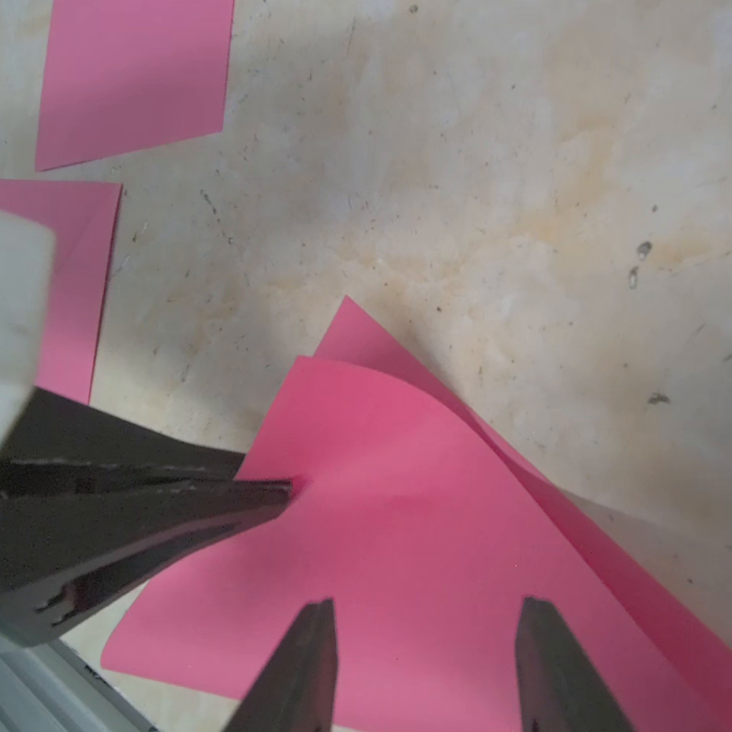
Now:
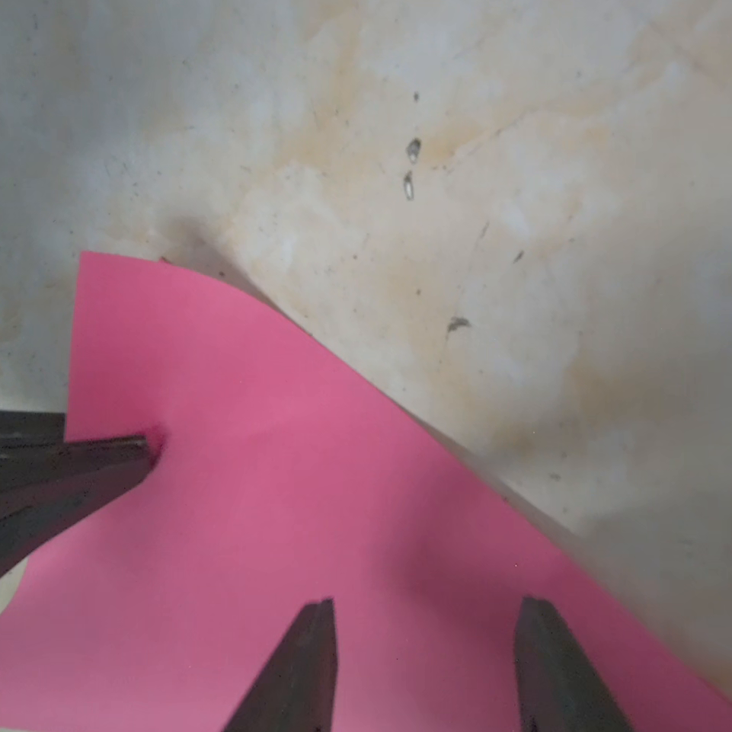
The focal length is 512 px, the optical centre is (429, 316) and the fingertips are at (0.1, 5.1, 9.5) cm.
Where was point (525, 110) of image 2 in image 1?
out of view
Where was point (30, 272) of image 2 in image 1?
[256, 267]
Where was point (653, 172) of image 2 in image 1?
out of view
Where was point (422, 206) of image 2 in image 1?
[643, 297]
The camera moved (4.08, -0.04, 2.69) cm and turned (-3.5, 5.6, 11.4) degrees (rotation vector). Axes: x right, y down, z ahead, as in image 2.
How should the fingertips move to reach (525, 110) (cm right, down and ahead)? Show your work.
Same point in image 1: out of view, so can't triangulate
Estimated depth: about 9.8 cm
Right of the camera: about 1.8 cm
Down from the camera: about -3.7 cm
From the fingertips = (right, down, depth) - fingertips = (1.8, -3.7, 9.8) - (0.1, 5.1, 9.5) = (1.7, -8.8, 0.3) cm
Between the fingers? no
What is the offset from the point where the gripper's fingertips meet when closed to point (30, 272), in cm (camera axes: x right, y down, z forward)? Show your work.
Same point in image 1: (256, 267)
Lens distortion: small
Corrected for the turn = (256, 267) rotated by (3.5, -5.6, -11.4) degrees = (187, 275)
Shift in x = 187 - 30 = 157 px
Pixels from centre = 187 - 429 = -242 px
Depth = (focal length * move right - pixels from centre * move ahead) / shift = (512 * 4.08 - (-242) * 2.69) / 157 = (2088.96 - (-650.98)) / 157 = 2739.94 / 157 = 17.5 cm
Right of the camera = (x - centre x) * depth / focal length = (30 - 429) * 17.5 / 512 = -13.6 cm
Down from the camera = (y - centre y) * depth / focal length = (272 - 316) * 17.5 / 512 = -1.5 cm
From the fingertips = (right, down, depth) - fingertips = (-13.6, -1.5, 17.5) - (0.1, 5.1, 9.5) = (-13.7, -6.6, 8.0) cm
Between the fingers? no
